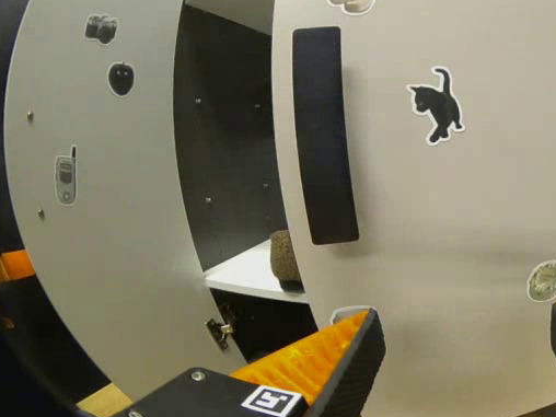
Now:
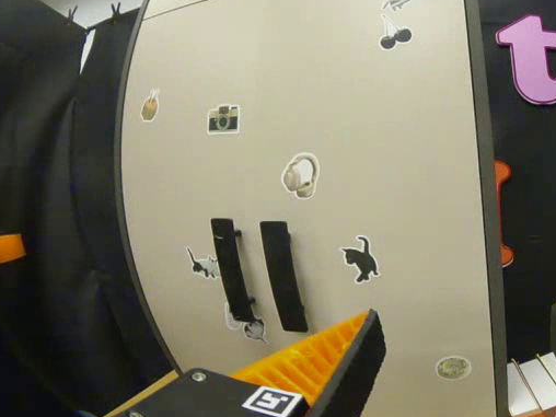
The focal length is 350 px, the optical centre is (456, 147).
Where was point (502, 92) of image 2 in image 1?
out of view
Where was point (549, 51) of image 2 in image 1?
out of view
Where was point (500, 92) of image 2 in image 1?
out of view
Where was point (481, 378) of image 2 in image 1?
out of view
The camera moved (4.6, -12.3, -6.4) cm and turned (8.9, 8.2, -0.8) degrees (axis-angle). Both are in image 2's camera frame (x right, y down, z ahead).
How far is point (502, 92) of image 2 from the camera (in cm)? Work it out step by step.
In image 1: out of view, so can't triangulate
Depth ≈ 94.8 cm
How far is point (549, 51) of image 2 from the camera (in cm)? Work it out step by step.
In image 1: out of view, so can't triangulate
Depth ≈ 98.0 cm
